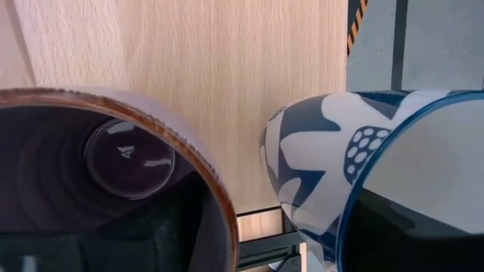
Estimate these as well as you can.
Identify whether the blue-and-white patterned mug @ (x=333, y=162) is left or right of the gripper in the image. right
